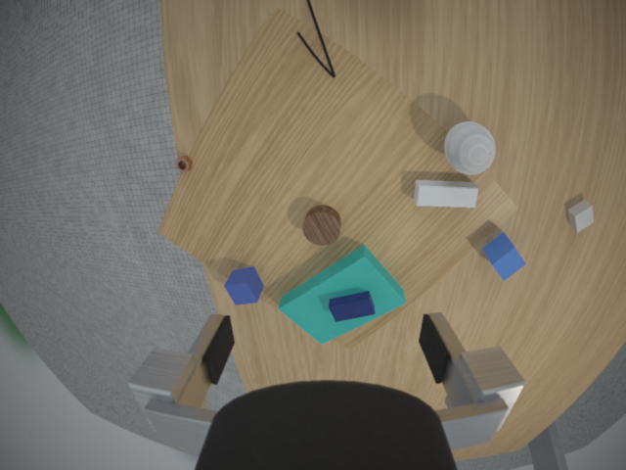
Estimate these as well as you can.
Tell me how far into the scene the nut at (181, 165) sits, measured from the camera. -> 0.357 m
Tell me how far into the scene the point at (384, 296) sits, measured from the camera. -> 0.388 m
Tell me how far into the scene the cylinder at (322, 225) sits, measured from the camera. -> 0.355 m
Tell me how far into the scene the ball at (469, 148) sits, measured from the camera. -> 0.252 m
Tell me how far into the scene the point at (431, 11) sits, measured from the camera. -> 0.232 m
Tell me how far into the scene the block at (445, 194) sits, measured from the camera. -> 0.314 m
